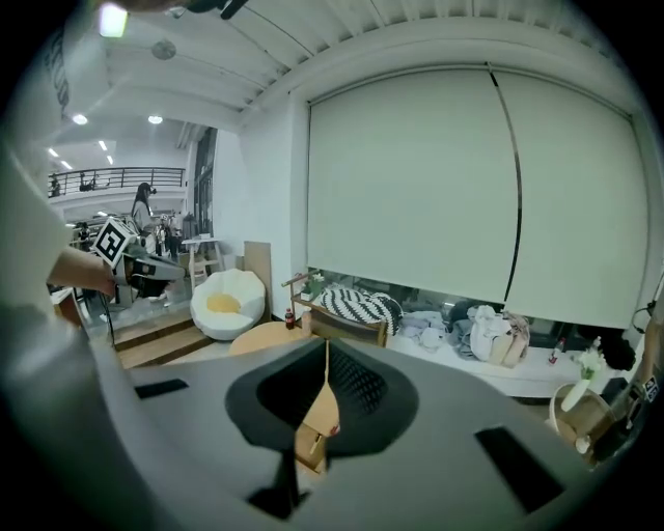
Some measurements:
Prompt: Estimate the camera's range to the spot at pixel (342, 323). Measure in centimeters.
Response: Roughly 122.9 centimeters from the viewpoint.

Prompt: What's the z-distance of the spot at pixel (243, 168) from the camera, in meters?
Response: About 1.836 meters.

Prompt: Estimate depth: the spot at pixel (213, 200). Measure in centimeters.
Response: I'd say 272.4 centimeters.

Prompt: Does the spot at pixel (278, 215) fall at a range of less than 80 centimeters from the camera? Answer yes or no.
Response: No

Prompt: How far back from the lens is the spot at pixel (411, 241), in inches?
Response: 41.6 inches, roughly.

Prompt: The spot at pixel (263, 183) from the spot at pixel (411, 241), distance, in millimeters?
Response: 1642 millimeters or so.

